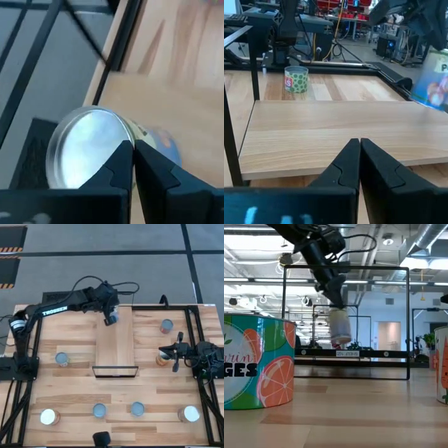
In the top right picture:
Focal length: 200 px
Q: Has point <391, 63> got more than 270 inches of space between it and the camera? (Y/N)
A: N
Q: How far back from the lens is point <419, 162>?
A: 29.8 centimetres
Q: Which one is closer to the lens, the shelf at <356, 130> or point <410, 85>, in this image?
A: the shelf at <356, 130>
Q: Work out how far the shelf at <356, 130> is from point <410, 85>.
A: 43.7 centimetres
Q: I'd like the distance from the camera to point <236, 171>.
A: 22.5 centimetres
